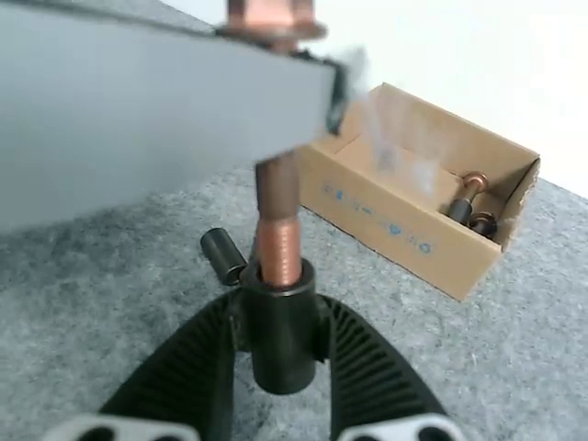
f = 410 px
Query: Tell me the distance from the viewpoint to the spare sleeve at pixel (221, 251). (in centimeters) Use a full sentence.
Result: The photo places the spare sleeve at pixel (221, 251) at a depth of 24.7 cm.
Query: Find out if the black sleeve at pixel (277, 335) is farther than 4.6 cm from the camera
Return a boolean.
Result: true
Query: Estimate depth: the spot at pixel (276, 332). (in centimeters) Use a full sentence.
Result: The z-distance from the camera to the spot at pixel (276, 332) is 10.9 cm.
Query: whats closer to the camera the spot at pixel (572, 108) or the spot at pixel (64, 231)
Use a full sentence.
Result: When the spot at pixel (572, 108) and the spot at pixel (64, 231) are compared by distance to the camera, the closer is the spot at pixel (64, 231).
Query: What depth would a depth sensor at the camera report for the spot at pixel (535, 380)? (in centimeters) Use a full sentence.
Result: The estimated depth of the spot at pixel (535, 380) from the camera is 24.2 cm.
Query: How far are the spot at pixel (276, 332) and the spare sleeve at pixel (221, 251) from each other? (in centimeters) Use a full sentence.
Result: The Euclidean distance from the spot at pixel (276, 332) to the spare sleeve at pixel (221, 251) measures 14.5 cm.
